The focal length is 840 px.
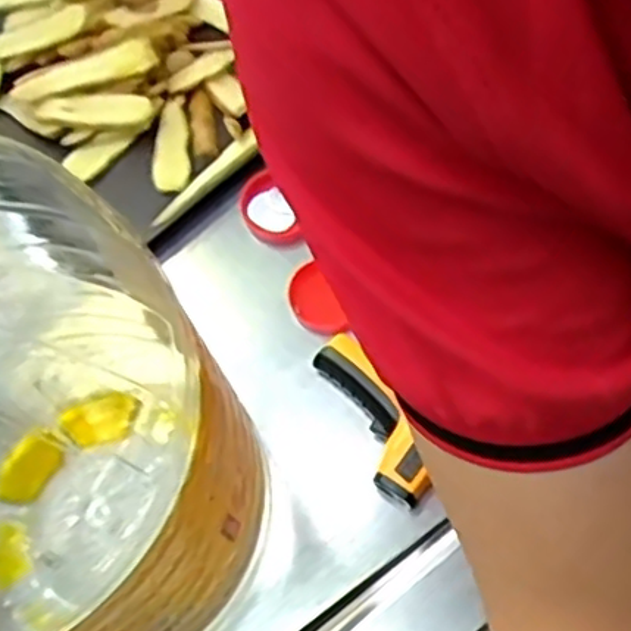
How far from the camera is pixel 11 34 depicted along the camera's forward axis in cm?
85.1

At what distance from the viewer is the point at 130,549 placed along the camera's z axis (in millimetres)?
658

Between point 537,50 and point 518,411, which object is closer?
point 537,50

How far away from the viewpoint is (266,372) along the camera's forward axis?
734 mm

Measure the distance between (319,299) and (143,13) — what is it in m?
0.328

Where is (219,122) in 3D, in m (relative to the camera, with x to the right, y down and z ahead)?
(-0.085, -0.175, 0.813)

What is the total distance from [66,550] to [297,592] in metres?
0.182

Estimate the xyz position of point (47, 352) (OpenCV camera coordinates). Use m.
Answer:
(-0.210, 0.031, 0.693)

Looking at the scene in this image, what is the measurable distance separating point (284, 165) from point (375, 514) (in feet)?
1.714

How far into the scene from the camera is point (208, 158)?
81.9 centimetres

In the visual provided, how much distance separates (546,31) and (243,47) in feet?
0.264

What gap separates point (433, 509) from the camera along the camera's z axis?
0.686 metres

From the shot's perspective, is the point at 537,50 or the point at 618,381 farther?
the point at 618,381

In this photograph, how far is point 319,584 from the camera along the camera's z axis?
67.4 cm

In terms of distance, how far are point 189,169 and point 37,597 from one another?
397 millimetres

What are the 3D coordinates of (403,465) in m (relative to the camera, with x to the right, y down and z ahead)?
(0.070, 0.119, 0.656)

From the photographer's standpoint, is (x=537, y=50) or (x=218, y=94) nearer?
(x=537, y=50)

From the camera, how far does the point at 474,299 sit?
8.71 inches

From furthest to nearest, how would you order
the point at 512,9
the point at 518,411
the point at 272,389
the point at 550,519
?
the point at 272,389 > the point at 550,519 > the point at 518,411 > the point at 512,9

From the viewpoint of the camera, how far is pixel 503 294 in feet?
0.726

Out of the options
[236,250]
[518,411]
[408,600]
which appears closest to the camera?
[518,411]

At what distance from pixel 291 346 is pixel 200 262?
0.402 feet

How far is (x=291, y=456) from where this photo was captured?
0.709 meters
